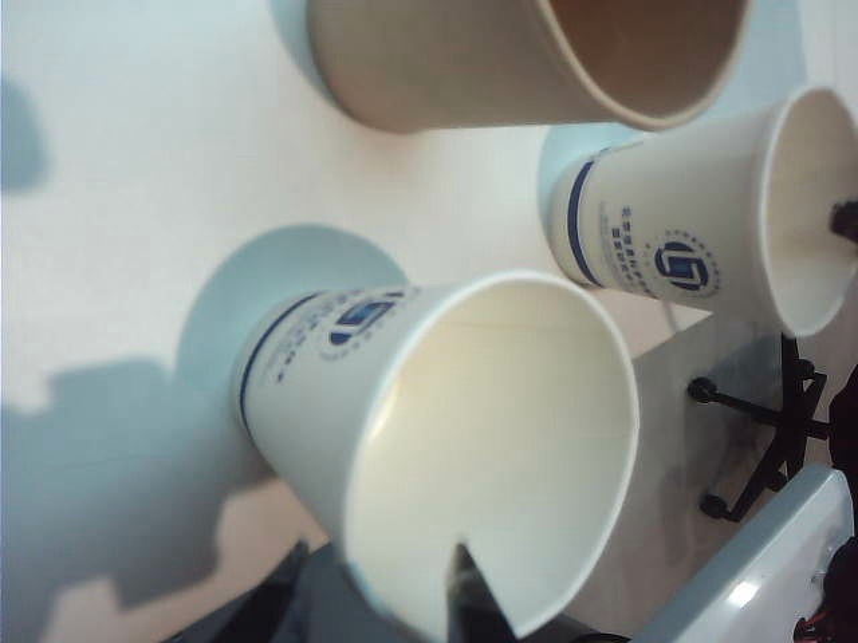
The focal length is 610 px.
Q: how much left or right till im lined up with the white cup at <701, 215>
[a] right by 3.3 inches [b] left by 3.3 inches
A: a
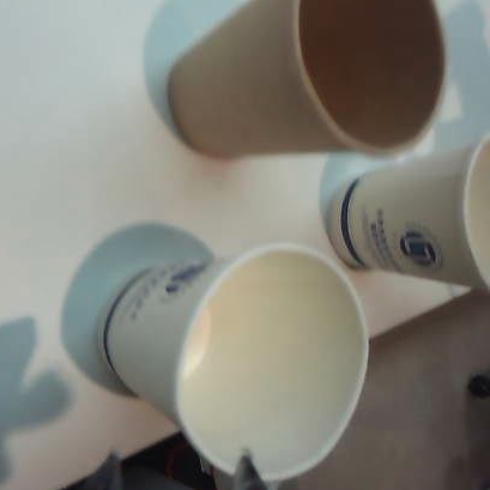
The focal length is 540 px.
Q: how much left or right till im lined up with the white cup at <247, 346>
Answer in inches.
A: Right by 0.6 inches.
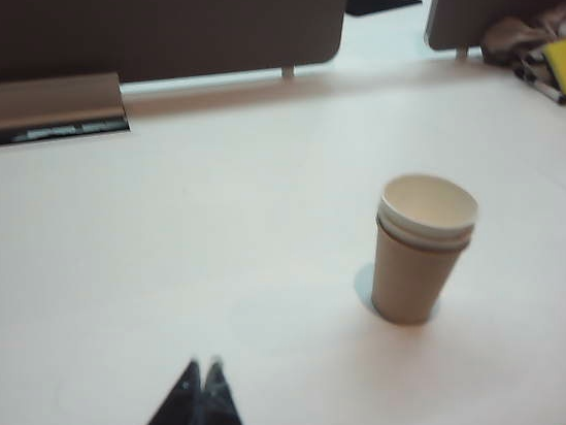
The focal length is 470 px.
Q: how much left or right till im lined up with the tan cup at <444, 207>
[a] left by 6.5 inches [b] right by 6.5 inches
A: b
